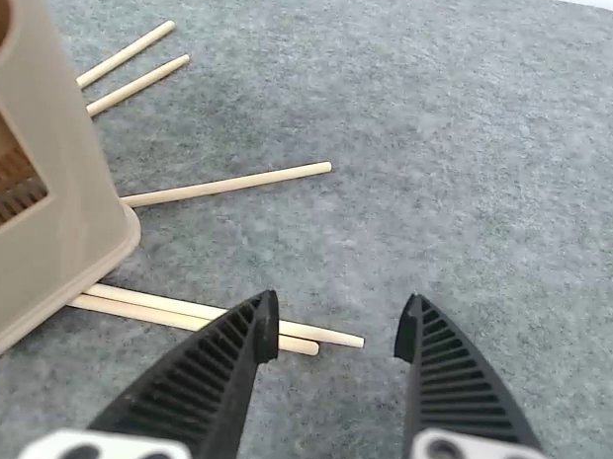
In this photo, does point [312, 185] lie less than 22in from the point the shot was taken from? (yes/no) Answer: yes
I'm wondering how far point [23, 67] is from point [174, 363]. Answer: 0.083m
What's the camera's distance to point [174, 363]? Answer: 0.096m
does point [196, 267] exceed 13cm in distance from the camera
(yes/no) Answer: yes
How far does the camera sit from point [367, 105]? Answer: 0.270m
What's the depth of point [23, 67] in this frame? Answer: 0.112m
